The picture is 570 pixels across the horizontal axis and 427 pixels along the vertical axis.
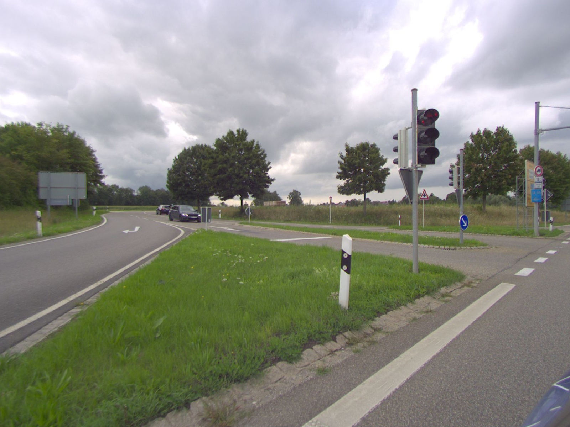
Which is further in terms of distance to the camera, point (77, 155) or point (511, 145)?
point (77, 155)

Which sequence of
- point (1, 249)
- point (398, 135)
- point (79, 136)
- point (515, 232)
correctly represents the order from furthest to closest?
point (79, 136), point (515, 232), point (1, 249), point (398, 135)

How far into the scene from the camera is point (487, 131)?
42.8m

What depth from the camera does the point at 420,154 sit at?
7325 mm

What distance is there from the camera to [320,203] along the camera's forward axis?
154 ft

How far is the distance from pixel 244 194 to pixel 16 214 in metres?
23.3

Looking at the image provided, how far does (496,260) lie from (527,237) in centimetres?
1048

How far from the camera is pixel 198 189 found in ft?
184

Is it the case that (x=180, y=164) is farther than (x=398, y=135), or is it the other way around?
(x=180, y=164)

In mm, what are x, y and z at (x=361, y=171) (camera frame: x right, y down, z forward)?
(8480, -4472, 39241)

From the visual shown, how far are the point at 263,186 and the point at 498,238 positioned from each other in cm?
2923

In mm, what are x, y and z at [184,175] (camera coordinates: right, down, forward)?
(-16279, -5829, 56916)

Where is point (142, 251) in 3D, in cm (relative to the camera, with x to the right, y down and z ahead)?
(-437, 113, 1077)

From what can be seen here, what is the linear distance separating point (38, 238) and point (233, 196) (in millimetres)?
30263

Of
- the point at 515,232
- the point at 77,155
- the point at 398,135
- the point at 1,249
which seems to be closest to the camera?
the point at 398,135

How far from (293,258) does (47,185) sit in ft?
94.8

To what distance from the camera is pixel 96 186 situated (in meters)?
56.7

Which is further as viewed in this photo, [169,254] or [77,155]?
[77,155]

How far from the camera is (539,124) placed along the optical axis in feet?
67.4

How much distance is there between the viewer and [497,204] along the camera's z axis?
5184 cm

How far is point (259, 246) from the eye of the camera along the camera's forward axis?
11045mm

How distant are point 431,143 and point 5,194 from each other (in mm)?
31307

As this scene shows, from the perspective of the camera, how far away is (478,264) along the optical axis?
943 centimetres
